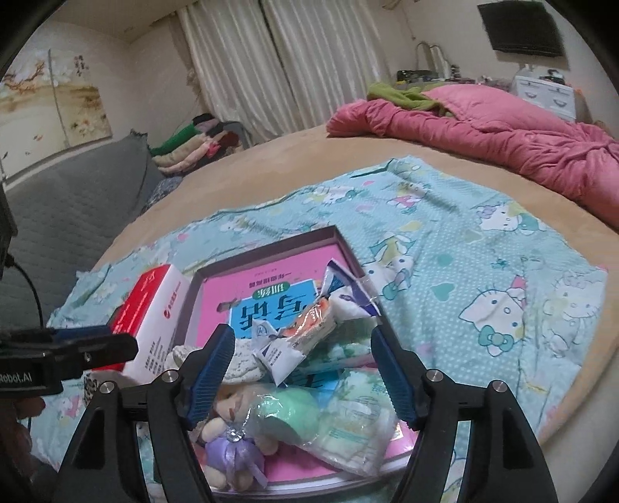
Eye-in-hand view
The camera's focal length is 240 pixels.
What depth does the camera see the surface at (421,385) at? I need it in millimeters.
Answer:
Roughly 69mm.
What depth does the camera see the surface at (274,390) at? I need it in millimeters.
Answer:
Roughly 143mm.
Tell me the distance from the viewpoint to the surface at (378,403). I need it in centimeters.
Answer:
Roughly 13.7cm.
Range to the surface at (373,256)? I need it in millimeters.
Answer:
Roughly 304mm.
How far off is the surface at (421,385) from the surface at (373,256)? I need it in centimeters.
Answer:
Roughly 24.6cm.
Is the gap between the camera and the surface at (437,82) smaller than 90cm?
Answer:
No.
